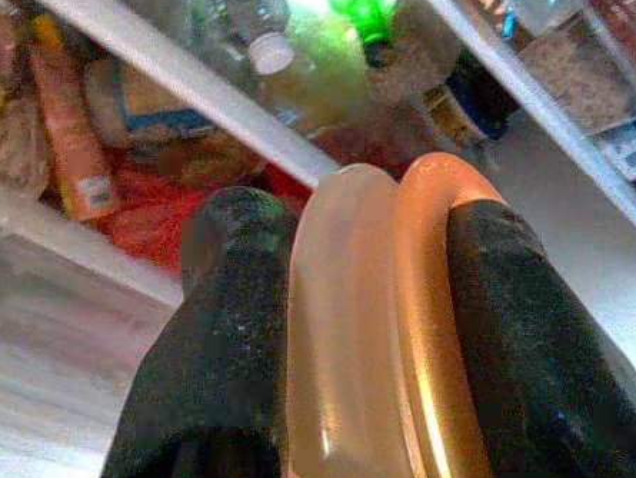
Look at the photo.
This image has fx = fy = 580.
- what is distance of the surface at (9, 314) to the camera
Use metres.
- 0.614 m.
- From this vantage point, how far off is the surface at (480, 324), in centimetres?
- That's 7.0 cm.
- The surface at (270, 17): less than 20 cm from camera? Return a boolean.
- False
